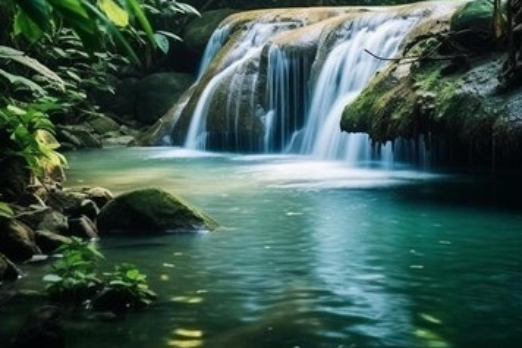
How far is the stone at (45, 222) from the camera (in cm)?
552.3
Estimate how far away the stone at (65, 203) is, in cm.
631.2
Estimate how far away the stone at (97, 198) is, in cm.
661.3
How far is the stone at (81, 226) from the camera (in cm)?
560.2
